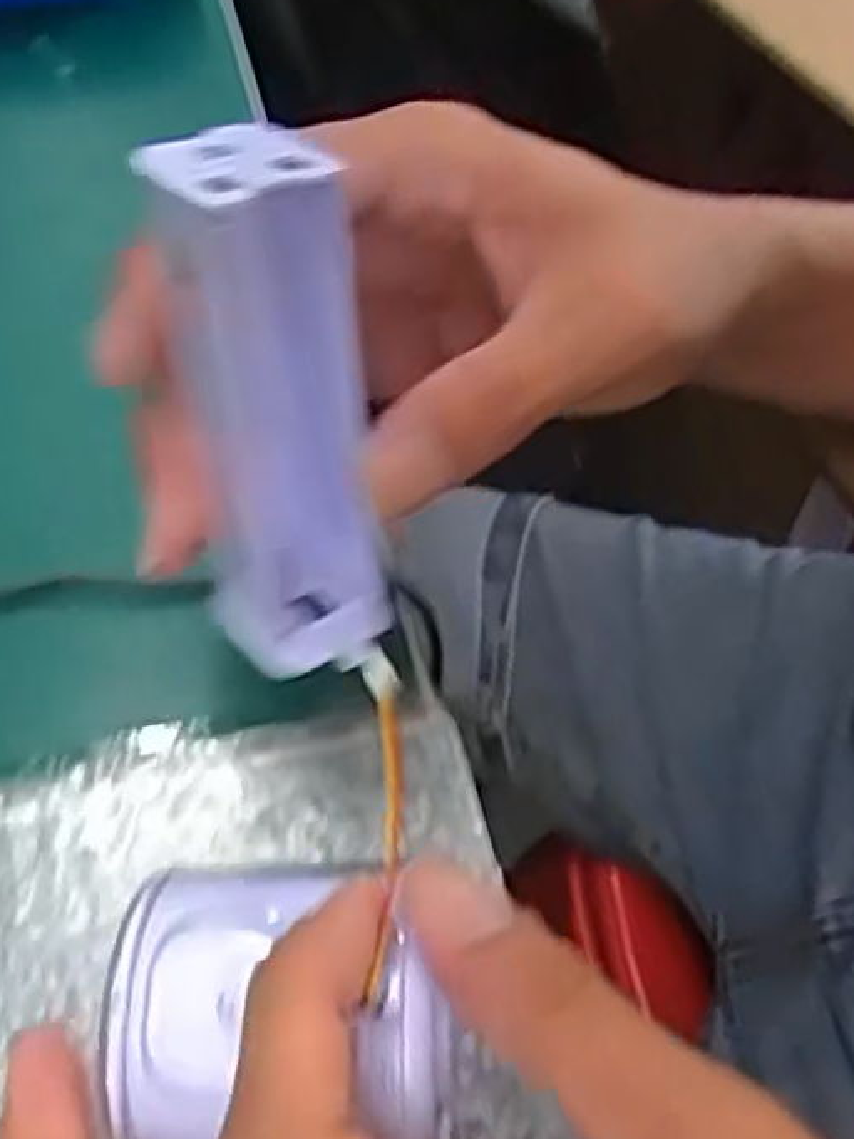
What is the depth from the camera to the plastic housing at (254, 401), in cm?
22.2
